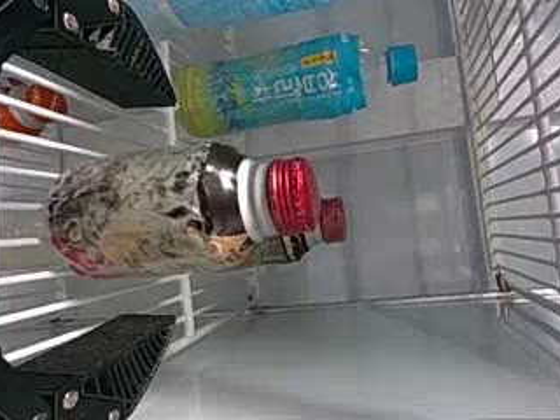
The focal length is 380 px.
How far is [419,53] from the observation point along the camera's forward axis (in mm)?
447

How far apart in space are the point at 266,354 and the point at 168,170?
16.5cm

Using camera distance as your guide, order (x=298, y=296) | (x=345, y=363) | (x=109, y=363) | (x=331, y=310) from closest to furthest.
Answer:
(x=109, y=363) < (x=345, y=363) < (x=331, y=310) < (x=298, y=296)

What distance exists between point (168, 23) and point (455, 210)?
357 mm

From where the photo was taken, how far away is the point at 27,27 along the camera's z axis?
0.323ft

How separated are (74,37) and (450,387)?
8.40 inches

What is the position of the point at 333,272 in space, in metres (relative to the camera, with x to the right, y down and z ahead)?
(0.065, 0.075, 0.458)

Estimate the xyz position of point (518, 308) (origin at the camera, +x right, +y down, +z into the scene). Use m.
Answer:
(0.218, 0.090, 0.327)

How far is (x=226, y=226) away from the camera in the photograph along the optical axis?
177mm

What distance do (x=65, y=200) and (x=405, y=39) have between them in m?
0.418

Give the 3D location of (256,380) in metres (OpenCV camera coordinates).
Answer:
(-0.014, 0.101, 0.227)

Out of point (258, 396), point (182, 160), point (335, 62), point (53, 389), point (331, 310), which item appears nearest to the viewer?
point (53, 389)

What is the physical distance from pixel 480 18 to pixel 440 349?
31.3cm

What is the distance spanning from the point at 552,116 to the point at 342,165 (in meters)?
0.245

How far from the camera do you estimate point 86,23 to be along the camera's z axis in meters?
0.125

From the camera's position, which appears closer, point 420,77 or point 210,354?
point 210,354

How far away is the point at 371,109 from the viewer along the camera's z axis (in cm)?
44.5

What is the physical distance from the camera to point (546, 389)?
164mm

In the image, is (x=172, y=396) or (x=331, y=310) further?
(x=331, y=310)

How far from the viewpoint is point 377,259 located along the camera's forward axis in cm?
44.5

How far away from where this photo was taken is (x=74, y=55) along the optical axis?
0.131 metres

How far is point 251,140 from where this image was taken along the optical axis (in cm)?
49.2

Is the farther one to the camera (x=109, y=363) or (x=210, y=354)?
(x=210, y=354)
